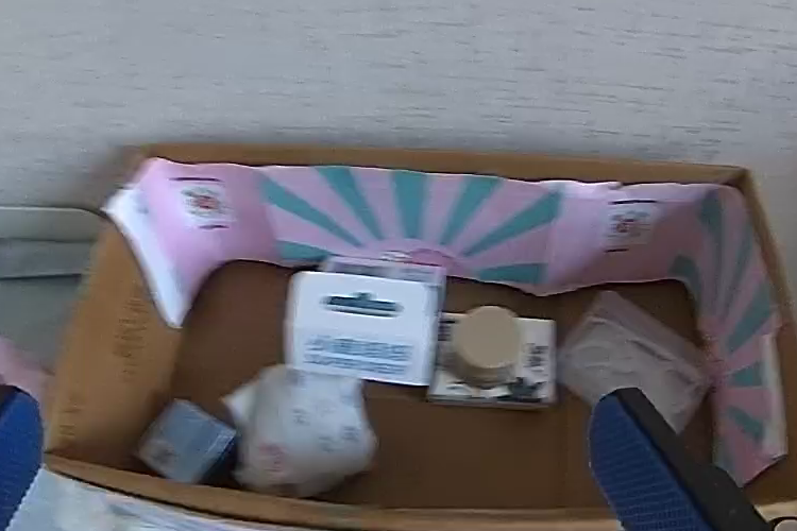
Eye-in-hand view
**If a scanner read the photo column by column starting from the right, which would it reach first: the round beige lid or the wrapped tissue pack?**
the round beige lid

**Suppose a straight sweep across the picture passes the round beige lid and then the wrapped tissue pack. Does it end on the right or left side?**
left

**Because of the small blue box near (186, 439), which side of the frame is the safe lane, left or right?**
right

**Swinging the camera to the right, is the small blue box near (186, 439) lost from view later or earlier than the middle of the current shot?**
earlier

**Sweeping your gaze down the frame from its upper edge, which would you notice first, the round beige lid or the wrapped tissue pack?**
the round beige lid

